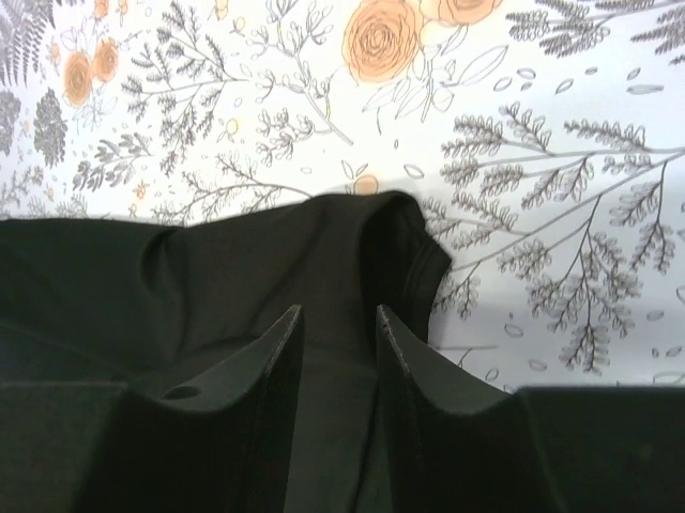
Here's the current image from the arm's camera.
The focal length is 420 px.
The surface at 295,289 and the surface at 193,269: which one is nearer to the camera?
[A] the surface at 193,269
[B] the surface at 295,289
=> [B]
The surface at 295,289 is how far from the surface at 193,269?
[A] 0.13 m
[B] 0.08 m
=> [B]
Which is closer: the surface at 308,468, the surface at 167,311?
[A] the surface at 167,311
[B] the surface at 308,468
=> [B]
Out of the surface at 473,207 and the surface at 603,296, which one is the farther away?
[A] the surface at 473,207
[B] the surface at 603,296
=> [A]
